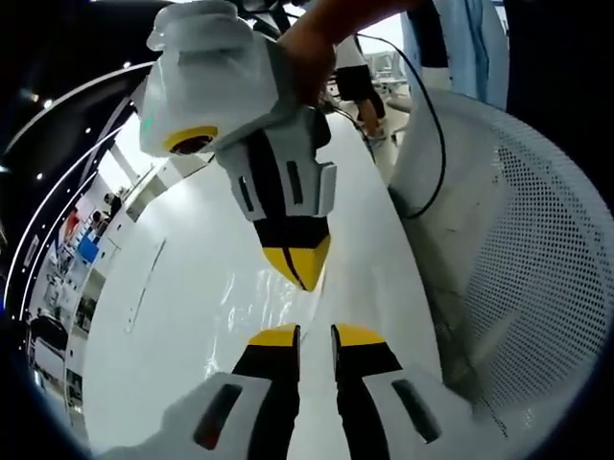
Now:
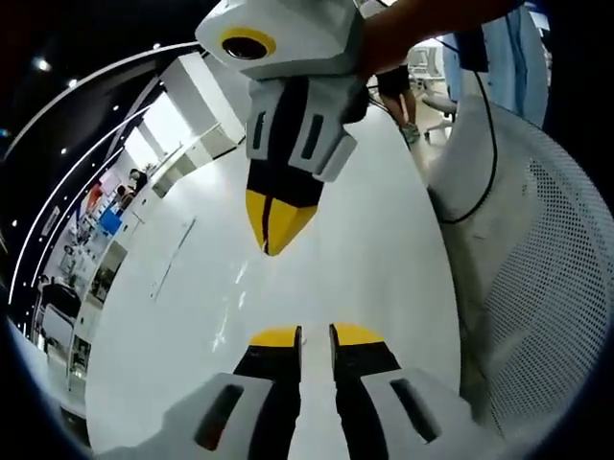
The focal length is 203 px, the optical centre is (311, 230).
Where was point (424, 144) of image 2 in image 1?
[391, 146]
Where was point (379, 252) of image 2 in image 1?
[342, 255]
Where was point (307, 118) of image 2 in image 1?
moved
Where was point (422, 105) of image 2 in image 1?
[388, 109]
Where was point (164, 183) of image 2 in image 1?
[137, 206]
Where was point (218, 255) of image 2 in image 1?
[190, 273]
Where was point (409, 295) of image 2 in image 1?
[375, 294]
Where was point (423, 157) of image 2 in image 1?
[389, 159]
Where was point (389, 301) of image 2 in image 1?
[357, 301]
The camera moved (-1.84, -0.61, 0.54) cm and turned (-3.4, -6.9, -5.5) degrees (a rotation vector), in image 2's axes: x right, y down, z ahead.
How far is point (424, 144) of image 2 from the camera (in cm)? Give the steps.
Match in image 1: (391, 146)
Lens distortion: too large to triangulate
Depth: about 172.4 cm
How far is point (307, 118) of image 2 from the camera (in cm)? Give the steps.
Match in image 1: it moved, so can't triangulate
Depth: about 10.5 cm
